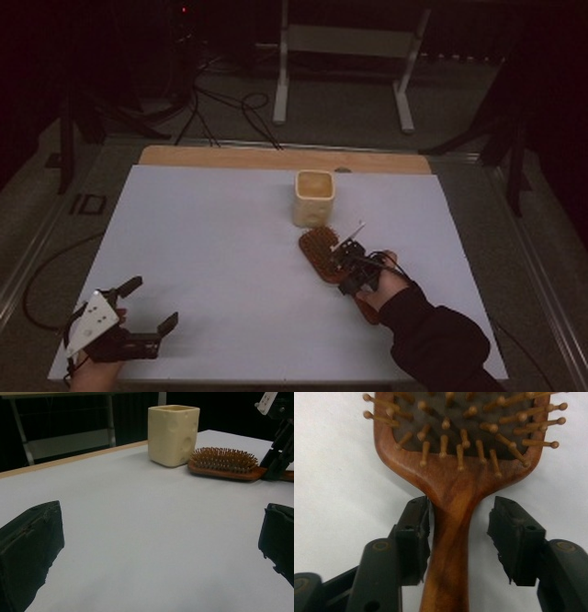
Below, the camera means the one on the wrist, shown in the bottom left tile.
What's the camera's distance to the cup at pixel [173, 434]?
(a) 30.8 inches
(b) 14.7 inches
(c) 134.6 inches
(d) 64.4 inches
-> (b) 14.7 inches
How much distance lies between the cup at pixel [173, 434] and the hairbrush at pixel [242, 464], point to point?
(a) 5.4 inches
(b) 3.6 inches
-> (a) 5.4 inches
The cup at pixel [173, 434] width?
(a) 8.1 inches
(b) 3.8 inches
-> (b) 3.8 inches
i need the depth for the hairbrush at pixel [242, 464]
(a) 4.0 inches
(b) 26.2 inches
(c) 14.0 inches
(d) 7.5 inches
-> (c) 14.0 inches
